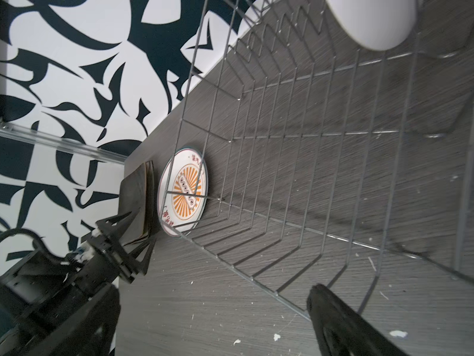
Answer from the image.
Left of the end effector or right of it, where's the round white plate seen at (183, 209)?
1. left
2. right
1
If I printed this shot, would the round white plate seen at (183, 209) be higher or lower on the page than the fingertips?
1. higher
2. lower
1
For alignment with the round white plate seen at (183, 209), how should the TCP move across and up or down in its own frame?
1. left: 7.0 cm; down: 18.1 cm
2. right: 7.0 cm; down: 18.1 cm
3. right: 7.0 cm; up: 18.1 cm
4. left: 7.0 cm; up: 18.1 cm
1
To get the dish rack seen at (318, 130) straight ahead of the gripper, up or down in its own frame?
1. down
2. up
2
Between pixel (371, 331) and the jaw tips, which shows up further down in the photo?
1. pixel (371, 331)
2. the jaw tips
1
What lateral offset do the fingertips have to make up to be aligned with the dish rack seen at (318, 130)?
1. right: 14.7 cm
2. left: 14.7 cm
1
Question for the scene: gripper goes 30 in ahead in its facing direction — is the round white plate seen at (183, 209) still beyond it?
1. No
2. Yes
1
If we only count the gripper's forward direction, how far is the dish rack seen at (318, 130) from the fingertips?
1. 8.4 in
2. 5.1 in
1
